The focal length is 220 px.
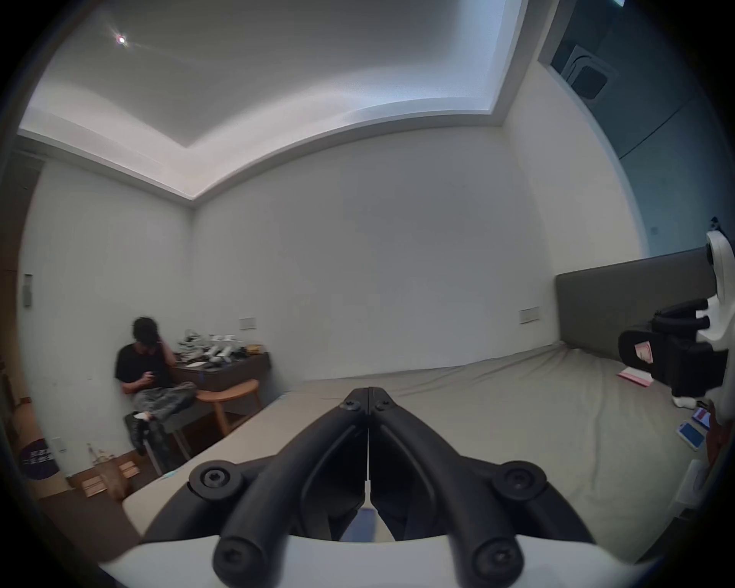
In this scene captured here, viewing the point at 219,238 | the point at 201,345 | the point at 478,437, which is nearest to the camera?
the point at 478,437

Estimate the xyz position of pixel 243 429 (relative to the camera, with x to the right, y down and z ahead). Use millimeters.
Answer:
(-605, 654, 811)

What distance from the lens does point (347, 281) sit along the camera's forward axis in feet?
4.932

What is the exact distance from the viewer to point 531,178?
3.992 ft

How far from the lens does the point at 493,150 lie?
4.346 feet

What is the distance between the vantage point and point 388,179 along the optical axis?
4.819 feet

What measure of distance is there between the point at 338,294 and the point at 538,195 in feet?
5.604

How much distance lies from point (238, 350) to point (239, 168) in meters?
1.586

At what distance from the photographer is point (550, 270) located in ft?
4.062

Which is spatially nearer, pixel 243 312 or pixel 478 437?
pixel 478 437

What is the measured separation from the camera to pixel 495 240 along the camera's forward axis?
1.330 meters

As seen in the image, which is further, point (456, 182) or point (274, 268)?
point (274, 268)

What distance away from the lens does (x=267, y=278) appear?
1.620m

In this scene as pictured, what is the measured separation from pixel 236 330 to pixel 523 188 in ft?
8.766

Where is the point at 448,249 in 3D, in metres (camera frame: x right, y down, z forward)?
(0.549, -0.309, 1.389)

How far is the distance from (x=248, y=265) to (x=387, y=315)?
122.4cm

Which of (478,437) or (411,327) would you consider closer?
(478,437)

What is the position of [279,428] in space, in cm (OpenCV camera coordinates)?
(-41.4, 62.7, 84.3)

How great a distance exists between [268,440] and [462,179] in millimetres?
1968

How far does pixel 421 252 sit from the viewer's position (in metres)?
1.420

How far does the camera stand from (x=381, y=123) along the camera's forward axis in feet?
4.428

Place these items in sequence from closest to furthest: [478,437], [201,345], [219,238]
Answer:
[478,437] < [201,345] < [219,238]

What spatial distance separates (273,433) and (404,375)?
2.917 feet
